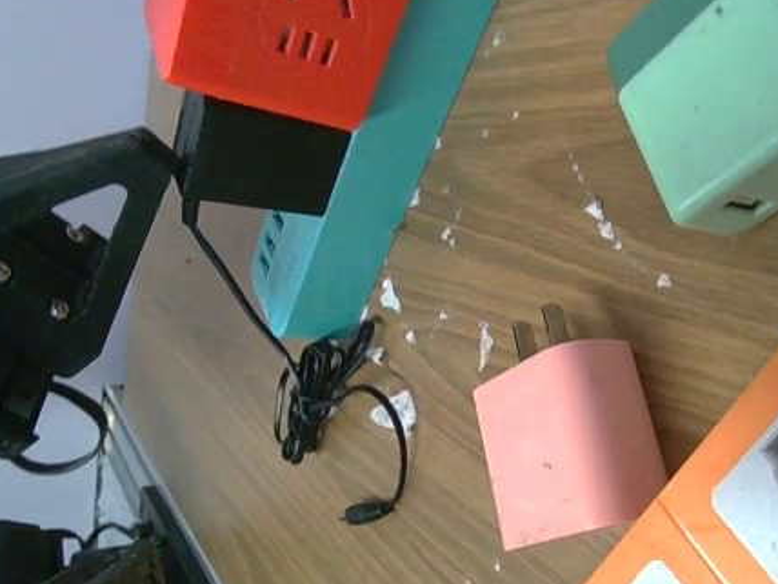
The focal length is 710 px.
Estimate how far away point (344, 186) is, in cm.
24.7
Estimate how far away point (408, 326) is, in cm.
26.4
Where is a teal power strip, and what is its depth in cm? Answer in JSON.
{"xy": [317, 266], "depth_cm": 26.6}
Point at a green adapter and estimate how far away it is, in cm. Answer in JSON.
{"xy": [749, 75], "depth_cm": 12.4}
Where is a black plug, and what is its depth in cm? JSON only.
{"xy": [364, 512], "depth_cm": 27.6}
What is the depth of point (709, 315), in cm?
16.0
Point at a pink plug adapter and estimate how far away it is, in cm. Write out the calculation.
Position in the image: (568, 428)
Endpoints: (547, 347), (589, 528)
Apparent size = sqrt((589 - 547)^2 + (528 - 347)^2) = 186 px
True size: about 4.1 cm
Distance from the camera = focal length * true size / apparent size = 710 * 4.1 / 186 = 15.7 cm
